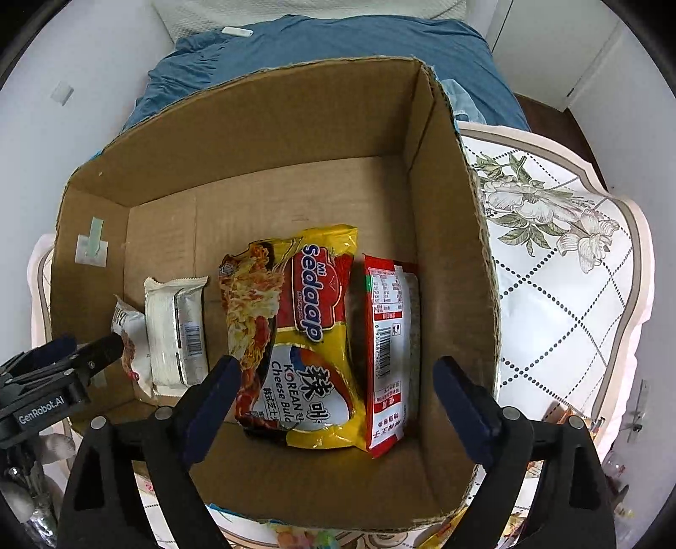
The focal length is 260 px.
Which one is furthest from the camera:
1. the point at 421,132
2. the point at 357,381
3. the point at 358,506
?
the point at 357,381

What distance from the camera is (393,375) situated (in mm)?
169

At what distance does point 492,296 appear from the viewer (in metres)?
0.094

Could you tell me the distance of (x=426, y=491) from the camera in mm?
117

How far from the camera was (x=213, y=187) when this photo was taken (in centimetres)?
21.9

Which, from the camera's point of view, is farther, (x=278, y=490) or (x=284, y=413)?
(x=284, y=413)

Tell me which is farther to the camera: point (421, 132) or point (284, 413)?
point (284, 413)

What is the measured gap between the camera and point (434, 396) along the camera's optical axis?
152mm

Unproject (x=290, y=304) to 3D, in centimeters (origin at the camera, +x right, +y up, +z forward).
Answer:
(-3.0, -1.2, 17.0)

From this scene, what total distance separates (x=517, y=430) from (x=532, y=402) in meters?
0.137

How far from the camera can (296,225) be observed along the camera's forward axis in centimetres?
21.3

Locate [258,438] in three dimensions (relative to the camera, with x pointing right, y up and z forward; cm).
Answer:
(-6.5, -12.7, 18.5)

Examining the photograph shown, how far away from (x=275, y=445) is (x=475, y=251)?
0.194m

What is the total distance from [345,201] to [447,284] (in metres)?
0.113

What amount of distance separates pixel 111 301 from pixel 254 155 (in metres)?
0.225

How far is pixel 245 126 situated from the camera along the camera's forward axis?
15.1 cm

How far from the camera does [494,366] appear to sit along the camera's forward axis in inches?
3.56

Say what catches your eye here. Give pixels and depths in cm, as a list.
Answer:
- open cardboard box [253, 126]: 15.2 cm
- red packet [389, 350]: 16.9 cm
- yellow noodle packet [295, 330]: 16.8 cm
